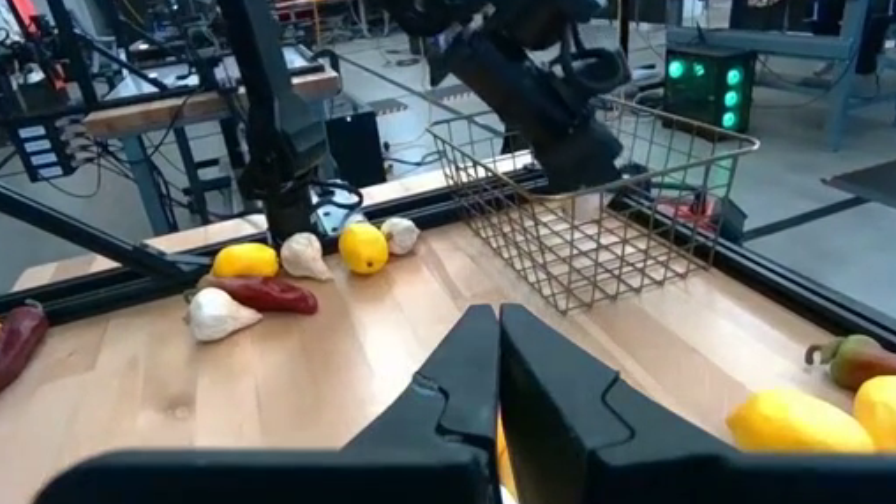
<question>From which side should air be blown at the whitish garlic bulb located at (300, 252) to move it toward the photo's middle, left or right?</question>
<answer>left</answer>
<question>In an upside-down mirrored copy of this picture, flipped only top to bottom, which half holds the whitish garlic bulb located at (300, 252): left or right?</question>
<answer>left</answer>
